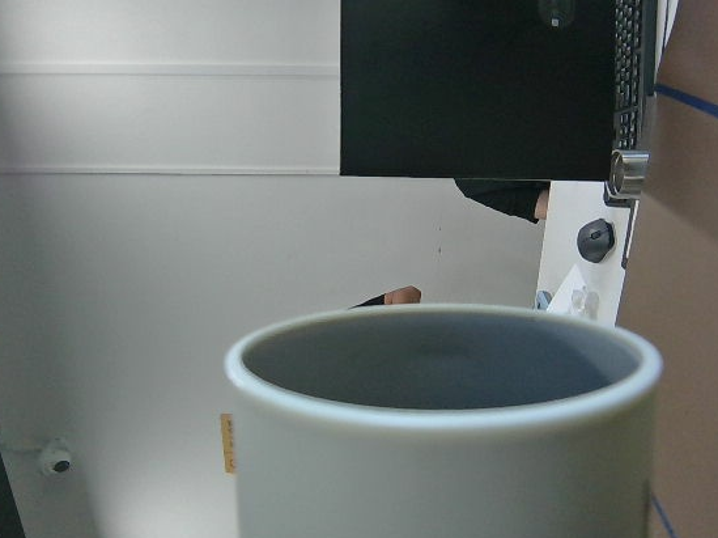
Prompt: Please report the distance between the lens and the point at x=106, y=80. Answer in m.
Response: 2.628 m

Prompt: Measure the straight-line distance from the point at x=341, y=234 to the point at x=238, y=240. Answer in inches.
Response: 19.1 in

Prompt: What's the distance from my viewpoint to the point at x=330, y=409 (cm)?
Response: 10.1 cm

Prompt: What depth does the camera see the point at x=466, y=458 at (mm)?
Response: 97 mm

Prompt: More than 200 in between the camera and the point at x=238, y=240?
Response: No

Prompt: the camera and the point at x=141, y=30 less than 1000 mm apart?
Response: No

